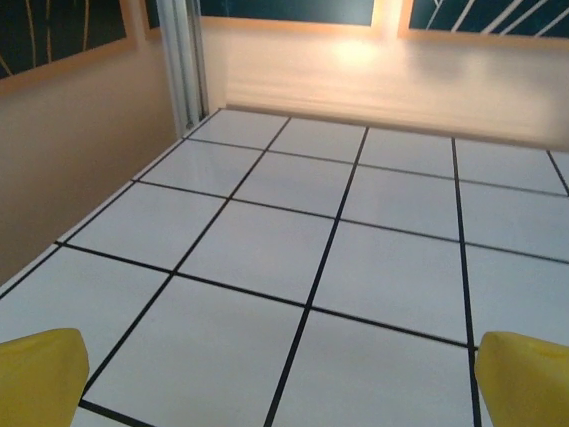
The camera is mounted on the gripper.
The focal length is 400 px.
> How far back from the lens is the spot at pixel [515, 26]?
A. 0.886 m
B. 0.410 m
B.
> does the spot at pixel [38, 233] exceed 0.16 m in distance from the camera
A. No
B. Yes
B.
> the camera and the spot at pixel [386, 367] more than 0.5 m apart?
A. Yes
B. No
B.
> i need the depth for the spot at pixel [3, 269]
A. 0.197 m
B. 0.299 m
B.
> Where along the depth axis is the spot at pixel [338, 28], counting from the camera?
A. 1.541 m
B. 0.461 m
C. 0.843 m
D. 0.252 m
B.
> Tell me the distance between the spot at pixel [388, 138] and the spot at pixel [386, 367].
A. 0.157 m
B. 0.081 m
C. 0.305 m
C.
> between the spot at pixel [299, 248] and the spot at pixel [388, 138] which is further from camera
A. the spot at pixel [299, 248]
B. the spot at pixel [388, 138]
B.
